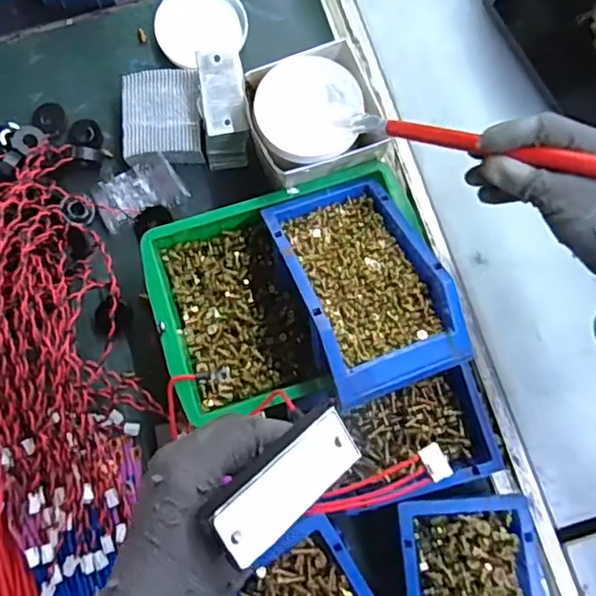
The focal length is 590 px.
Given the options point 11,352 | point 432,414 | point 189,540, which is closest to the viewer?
point 189,540

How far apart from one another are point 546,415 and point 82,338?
0.459 metres

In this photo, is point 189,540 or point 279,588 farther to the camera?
point 279,588

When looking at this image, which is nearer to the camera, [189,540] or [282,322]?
[189,540]

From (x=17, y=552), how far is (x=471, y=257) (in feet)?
1.663

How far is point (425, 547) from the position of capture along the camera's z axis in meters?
0.516

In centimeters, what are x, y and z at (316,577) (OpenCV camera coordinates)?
(1.3, 21.6, 50.5)

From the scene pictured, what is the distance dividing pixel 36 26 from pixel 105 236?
26.9 cm

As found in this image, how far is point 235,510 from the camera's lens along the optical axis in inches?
11.44

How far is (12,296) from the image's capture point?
1.619ft

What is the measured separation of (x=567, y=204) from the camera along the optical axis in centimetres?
38.6

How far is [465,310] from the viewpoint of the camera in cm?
62.3

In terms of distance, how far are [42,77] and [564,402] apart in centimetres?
63.8

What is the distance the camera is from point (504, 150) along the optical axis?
1.318ft

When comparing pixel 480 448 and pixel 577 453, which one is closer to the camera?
pixel 480 448

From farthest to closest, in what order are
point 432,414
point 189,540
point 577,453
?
point 577,453 → point 432,414 → point 189,540

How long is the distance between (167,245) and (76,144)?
155 mm

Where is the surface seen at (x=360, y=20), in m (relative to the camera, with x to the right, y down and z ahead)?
(0.072, -0.321, 0.649)

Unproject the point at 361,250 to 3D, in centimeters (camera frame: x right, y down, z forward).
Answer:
(5.5, -4.4, 52.0)

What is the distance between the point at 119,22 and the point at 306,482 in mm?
543

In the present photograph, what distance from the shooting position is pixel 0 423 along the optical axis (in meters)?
0.510

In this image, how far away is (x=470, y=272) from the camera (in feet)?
2.047

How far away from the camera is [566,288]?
61.7 centimetres
